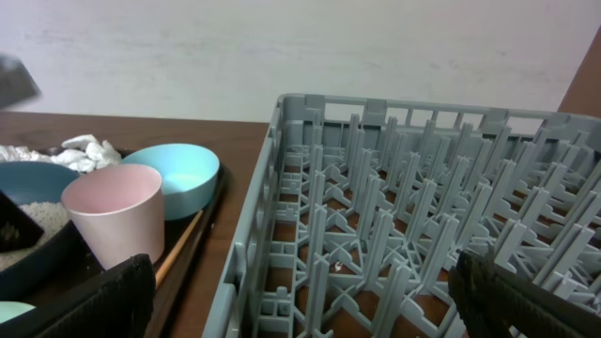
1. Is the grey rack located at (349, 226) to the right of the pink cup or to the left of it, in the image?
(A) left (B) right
(B) right
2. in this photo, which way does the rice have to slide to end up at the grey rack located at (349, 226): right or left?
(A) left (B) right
(B) right
